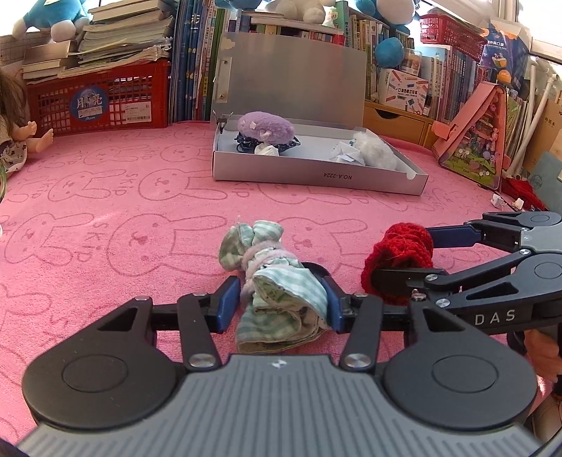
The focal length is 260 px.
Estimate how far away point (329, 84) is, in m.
0.493
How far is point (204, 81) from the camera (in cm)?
46.7
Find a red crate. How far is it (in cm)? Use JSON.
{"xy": [122, 97], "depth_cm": 42.4}
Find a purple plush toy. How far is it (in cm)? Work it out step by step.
Pixel: (266, 127)
Endpoints: (239, 118), (294, 136)
Span in pixels = √((294 − 239)² + (136 − 118)²) = 58 px
Physical span ≈ 7.6 cm
Depth = focal length × physical span ÷ span in pixels = 260 × 7.6 ÷ 58 = 34.1 cm
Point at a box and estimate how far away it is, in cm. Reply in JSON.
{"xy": [403, 91], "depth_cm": 53.2}
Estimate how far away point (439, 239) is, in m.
0.197
